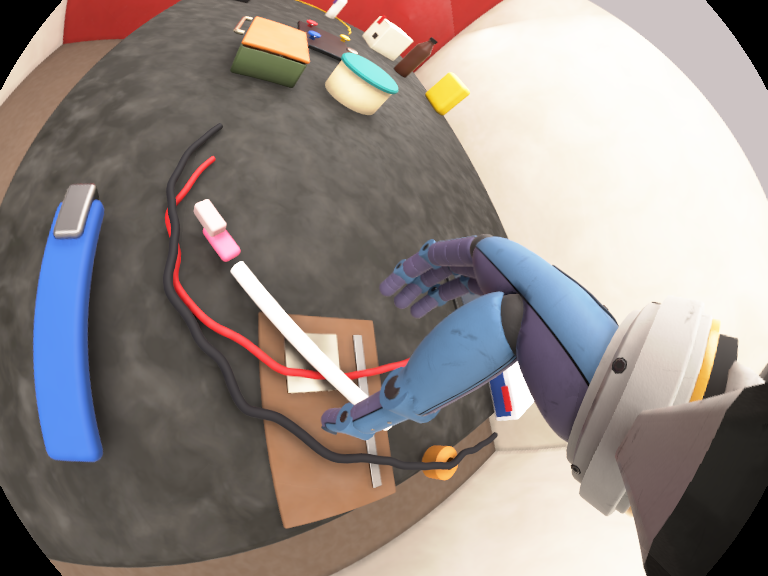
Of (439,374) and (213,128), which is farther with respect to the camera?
(213,128)

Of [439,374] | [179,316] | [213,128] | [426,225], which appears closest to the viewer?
[439,374]

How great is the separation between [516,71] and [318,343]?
2197 mm

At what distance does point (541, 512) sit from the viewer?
0.687 meters

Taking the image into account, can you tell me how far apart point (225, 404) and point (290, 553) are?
100.8 centimetres

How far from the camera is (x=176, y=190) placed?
0.209m

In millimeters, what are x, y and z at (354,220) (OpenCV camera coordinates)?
(-43, -98, 369)

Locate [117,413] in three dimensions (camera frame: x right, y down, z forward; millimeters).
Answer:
(-219, 103, 113)

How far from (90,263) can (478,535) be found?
139.6 centimetres

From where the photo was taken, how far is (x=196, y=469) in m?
0.141

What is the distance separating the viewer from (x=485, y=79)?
146.7 cm

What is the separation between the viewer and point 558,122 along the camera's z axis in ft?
3.743

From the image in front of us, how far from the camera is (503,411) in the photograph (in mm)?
407

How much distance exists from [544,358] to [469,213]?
67.1 cm

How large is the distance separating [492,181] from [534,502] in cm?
189.6

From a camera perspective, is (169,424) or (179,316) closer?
(169,424)

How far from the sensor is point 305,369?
238 millimetres

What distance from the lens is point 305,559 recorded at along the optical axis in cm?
58.3

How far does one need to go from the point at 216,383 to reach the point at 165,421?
0.203ft

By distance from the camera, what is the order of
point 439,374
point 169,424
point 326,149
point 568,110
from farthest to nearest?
point 568,110 → point 326,149 → point 169,424 → point 439,374

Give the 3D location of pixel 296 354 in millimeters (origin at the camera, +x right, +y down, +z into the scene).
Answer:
(-85, 65, 238)

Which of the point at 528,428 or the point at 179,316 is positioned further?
the point at 528,428

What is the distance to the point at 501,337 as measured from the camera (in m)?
0.078
